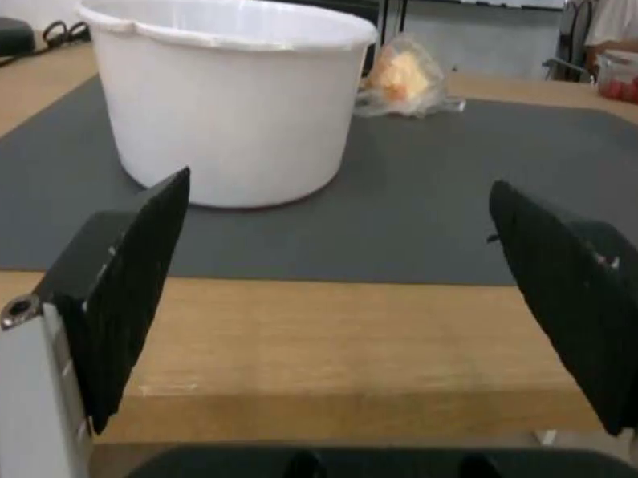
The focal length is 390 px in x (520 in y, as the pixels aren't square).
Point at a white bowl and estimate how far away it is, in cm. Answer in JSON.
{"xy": [235, 90], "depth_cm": 22.8}
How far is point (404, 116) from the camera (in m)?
0.488
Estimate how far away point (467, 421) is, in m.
0.184
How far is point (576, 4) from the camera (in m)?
2.118
